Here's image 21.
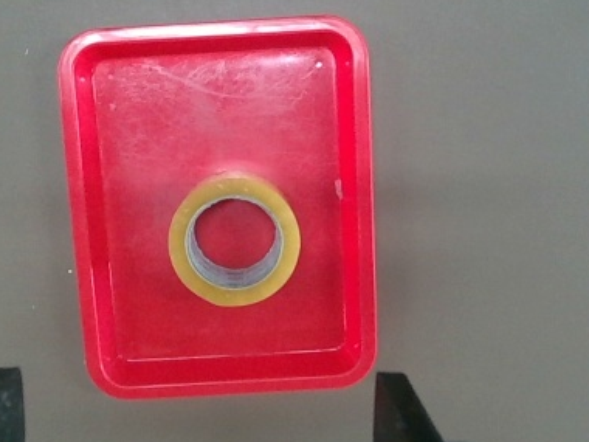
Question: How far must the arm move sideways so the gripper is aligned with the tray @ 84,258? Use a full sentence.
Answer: The sideways correction needed to align the end effector with the tray @ 84,258 is 128mm to the left.

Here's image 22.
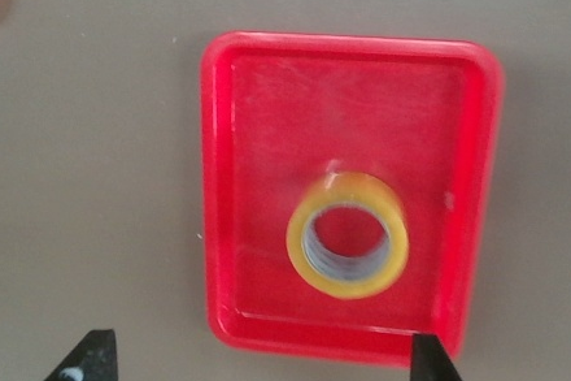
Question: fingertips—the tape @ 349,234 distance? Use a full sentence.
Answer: The straight-line distance between the gripper tips and the tape @ 349,234 is 359mm.

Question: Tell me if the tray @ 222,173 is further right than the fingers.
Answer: Nope

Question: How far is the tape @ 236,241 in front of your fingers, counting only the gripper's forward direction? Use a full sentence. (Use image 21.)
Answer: Projected onto the approach axis, the distance from the fingertips to the tape @ 236,241 comes to 392mm.

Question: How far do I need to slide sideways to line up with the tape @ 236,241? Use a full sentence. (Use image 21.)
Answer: Lining my fingers up with the tape @ 236,241 takes a sideways move of 7mm to the right.

